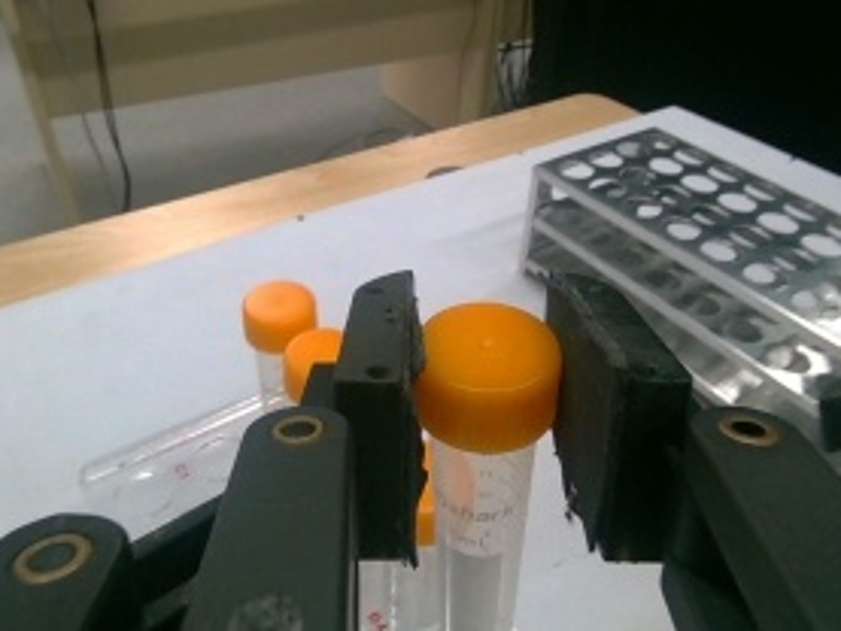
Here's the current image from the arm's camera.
[request] Determine whether the perforated metal rack at <781, 295> must move left or right to become horizontally centred in the image.
[reply] left
[request] Does the orange cap at <280, 317> measure less than 4 centimetres in width?
[reply] Yes
[request] Reply with right or left: which side of the orange-capped tube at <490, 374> is the orange cap at <280, 317> on in the image?
[reply] left
[request] Which way does the perforated metal rack at <781, 295> need to move relative to the camera to reach the orange-capped tube, farther or closer?
[reply] closer
[request] With respect to the orange-capped tube, where is the orange cap at <280, 317> in depth from the camera: farther or closer?
[reply] farther
